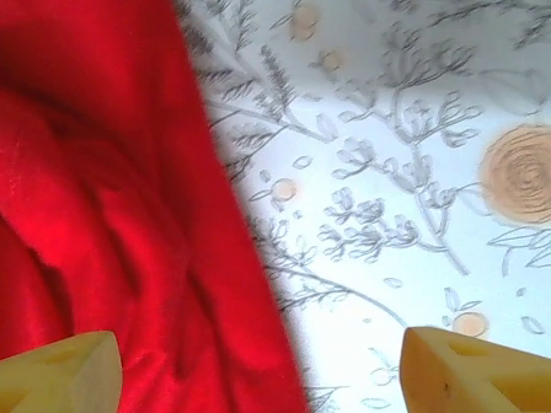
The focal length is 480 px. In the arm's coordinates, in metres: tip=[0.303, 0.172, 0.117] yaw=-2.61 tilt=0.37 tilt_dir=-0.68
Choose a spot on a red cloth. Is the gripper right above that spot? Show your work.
Red cloth: pixel (44, 194)
Spot straight below the gripper: (291, 231)
Offset right in the image ≈ -0.068 m
Offset up in the image ≈ 0.025 m
Image right, in the arm's axes = (cos(yaw), sin(yaw)) = (cos(-2.61), sin(-2.61)) = (-0.862, -0.507)
Image up, in the arm's axes = (-sin(yaw), cos(yaw)) = (0.507, -0.862)
Move = offset right · image right + offset up · image up = -0.068 · (-0.862, -0.507) + 0.025 · (0.507, -0.862) = (0.071, 0.013) m
Goal = tip + move = (0.303, 0.172) + (0.071, 0.013) = (0.374, 0.185) m
Length of the move = √(0.071² + 0.013²) = 0.072 m
Lined up (within 0.02 m)? 0.072 ≥ 0.02, so no
